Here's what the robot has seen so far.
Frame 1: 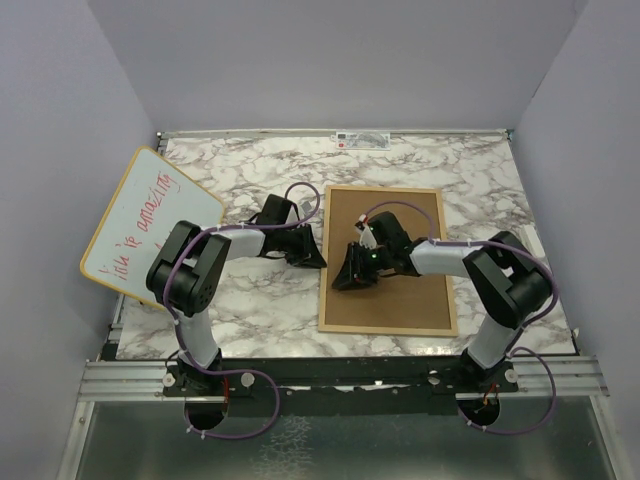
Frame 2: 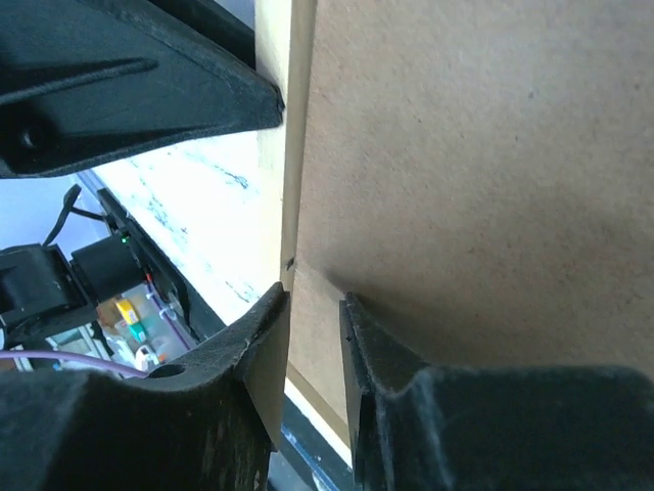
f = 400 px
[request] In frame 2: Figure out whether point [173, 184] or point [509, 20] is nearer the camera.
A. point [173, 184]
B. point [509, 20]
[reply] B. point [509, 20]
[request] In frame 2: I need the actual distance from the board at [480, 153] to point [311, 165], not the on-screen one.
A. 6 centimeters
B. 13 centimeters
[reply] A. 6 centimeters
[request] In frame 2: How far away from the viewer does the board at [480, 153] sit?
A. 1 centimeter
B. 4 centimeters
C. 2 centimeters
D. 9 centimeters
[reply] D. 9 centimeters
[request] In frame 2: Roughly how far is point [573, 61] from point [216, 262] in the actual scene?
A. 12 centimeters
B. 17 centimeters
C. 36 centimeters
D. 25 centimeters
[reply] D. 25 centimeters
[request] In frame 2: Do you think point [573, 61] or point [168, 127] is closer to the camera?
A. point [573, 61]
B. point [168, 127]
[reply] A. point [573, 61]
